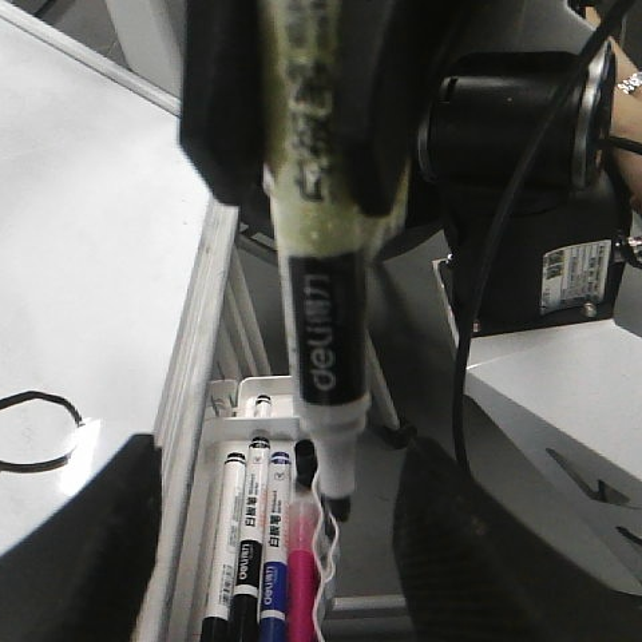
Q1. Can you tell me the distance from the gripper's fingers to the point @ [599, 400]? (in mm) Just the number.
A1. 333

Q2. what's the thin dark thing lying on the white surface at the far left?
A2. a loop of black cable or cord

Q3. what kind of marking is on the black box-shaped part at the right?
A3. a white label with printed text

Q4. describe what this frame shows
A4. A gripper camera view of a whiteboard marker held over a grey floor, with more pens in a white tray below, a white board on the left and black robot hardware on the right.

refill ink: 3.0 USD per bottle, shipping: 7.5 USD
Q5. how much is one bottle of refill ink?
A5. 3.0 USD

